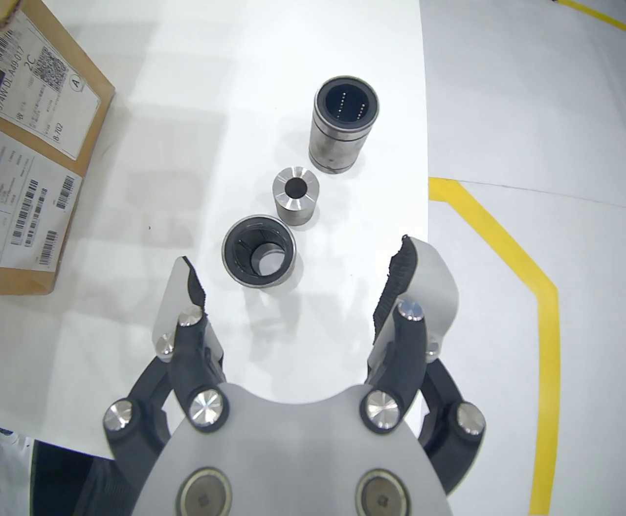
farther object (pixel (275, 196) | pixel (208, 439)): Pixel (275, 196).
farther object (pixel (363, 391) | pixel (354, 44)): Pixel (354, 44).
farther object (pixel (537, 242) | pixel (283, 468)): Pixel (537, 242).
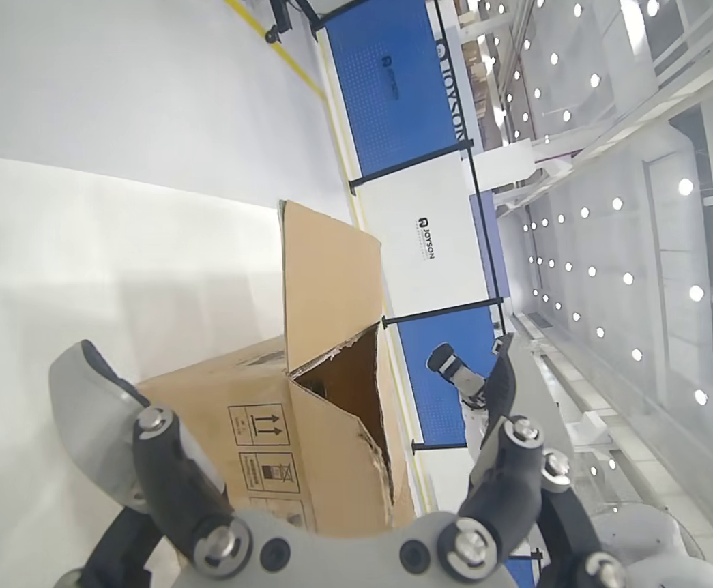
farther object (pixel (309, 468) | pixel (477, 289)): Pixel (477, 289).
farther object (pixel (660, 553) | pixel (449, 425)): Pixel (449, 425).
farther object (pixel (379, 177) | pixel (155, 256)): Pixel (379, 177).
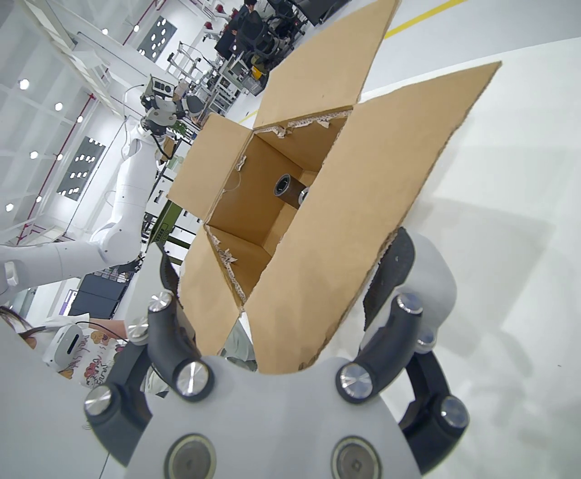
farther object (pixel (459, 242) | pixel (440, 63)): Pixel (440, 63).
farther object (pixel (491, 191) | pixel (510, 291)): Pixel (491, 191).
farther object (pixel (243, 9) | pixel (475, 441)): Pixel (243, 9).
